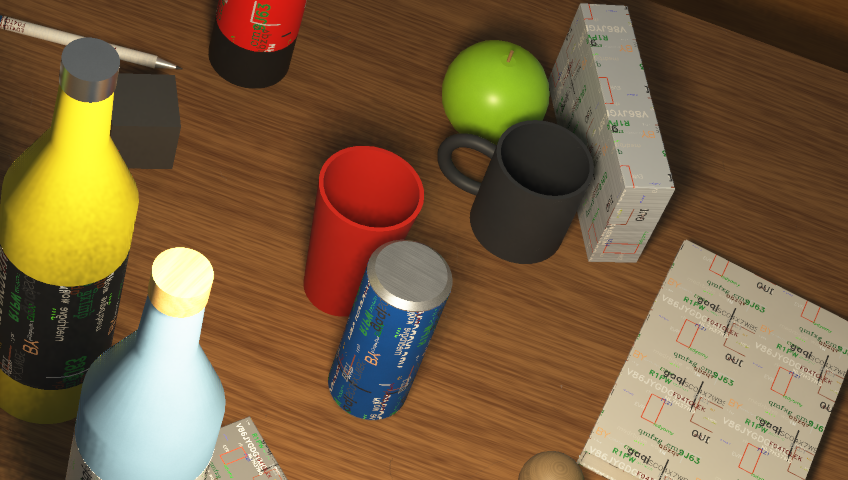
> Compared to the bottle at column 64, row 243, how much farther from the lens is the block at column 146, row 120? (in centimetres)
25 centimeters
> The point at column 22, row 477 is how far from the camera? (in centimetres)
123 centimeters
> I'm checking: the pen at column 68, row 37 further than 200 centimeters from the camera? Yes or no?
no
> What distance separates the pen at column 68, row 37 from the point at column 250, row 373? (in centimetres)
30 centimeters
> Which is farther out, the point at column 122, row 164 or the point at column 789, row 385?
the point at column 789, row 385
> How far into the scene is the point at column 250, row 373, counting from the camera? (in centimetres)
132 centimeters
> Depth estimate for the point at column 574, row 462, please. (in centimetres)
129 centimeters
